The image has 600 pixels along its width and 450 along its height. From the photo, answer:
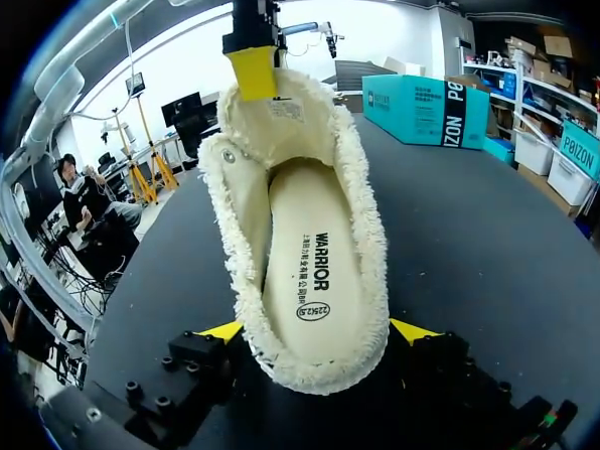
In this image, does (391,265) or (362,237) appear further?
(391,265)

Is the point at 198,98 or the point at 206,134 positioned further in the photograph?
the point at 198,98

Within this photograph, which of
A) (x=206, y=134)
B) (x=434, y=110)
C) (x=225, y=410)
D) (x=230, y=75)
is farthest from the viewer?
(x=230, y=75)

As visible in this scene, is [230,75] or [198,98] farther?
[230,75]

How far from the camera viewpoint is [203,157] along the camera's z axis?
0.107 m

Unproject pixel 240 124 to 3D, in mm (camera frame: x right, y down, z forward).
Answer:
(-39, -65, 122)

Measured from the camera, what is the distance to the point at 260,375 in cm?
9.2

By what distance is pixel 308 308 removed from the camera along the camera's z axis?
96mm

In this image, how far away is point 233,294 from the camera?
0.147m

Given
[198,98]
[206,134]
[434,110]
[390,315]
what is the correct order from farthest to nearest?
[198,98]
[206,134]
[434,110]
[390,315]

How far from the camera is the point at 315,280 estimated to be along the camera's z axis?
10.7 centimetres

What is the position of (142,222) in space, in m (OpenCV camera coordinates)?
(-1.981, -0.066, 2.118)

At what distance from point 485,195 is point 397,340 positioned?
10.08 inches

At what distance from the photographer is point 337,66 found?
2.247 m

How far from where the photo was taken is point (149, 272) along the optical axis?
7.19 inches

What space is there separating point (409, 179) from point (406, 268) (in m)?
0.155

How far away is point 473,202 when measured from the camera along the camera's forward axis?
19.1 cm

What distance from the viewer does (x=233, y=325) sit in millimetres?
92

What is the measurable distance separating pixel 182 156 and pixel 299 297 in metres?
3.819

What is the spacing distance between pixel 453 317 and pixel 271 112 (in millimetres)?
179

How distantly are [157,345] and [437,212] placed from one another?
28.2 cm

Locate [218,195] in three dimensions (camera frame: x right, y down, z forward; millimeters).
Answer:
(-42, -16, 105)

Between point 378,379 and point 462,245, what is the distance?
0.448ft
